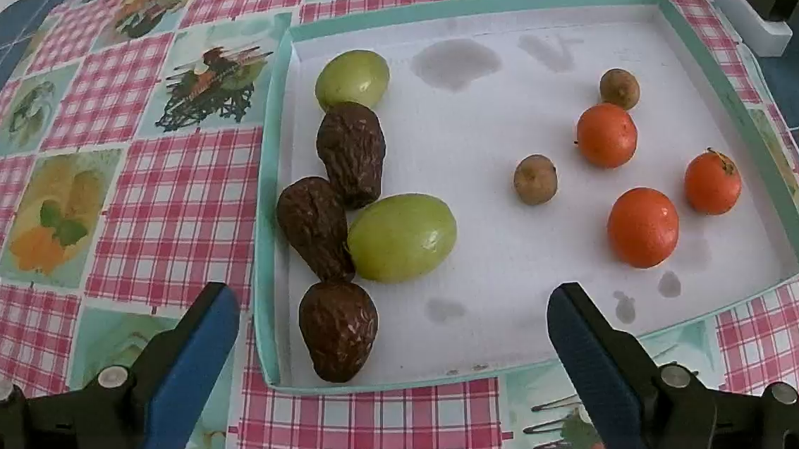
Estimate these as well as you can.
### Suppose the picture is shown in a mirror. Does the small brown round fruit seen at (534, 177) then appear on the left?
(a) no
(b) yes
b

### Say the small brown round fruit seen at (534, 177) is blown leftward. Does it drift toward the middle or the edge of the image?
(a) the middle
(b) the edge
a

